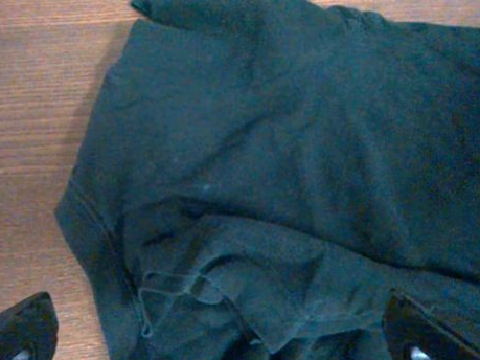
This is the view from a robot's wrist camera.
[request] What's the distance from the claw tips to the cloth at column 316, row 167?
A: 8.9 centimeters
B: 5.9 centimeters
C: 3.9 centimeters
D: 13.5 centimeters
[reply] D
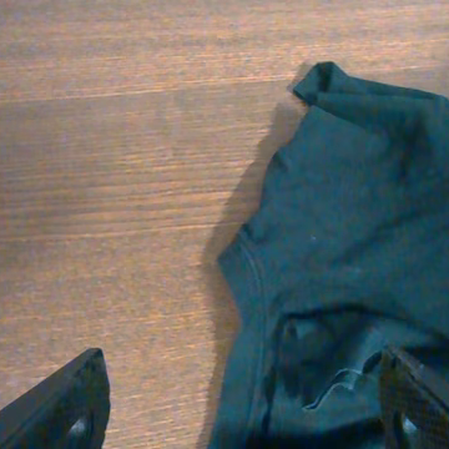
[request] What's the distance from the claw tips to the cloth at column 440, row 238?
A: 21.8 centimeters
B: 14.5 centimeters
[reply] A
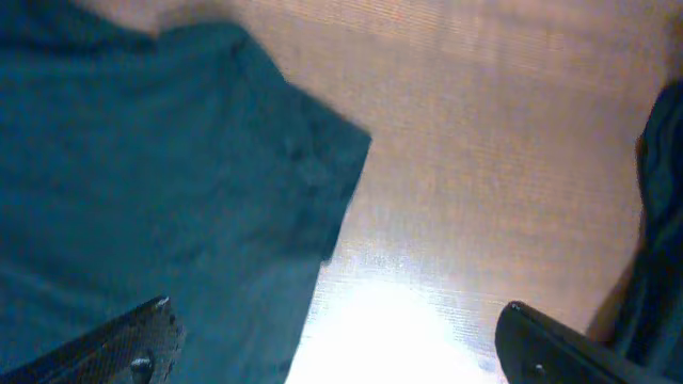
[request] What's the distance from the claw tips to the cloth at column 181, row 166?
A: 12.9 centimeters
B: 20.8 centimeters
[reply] B
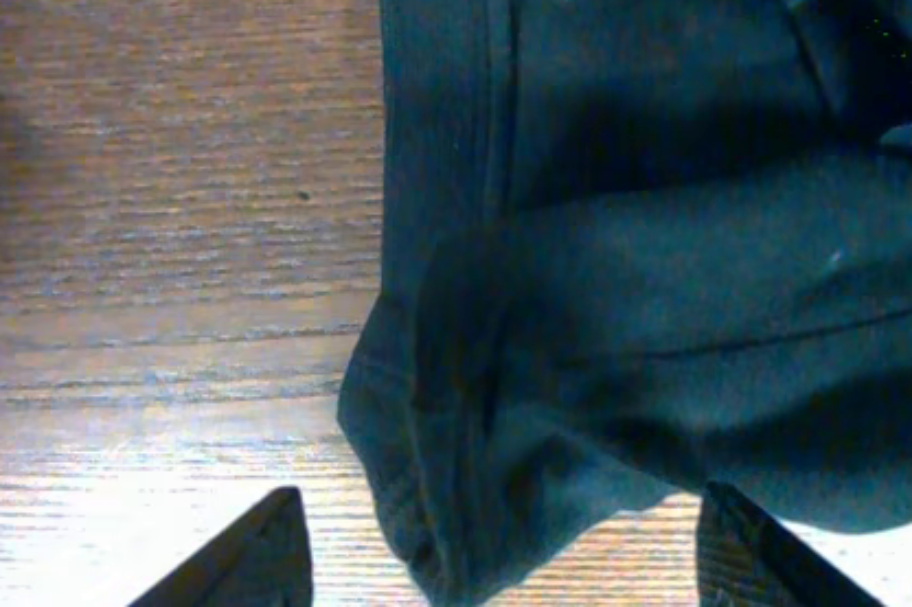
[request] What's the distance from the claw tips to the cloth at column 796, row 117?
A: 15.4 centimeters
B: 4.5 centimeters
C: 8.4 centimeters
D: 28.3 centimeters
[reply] C
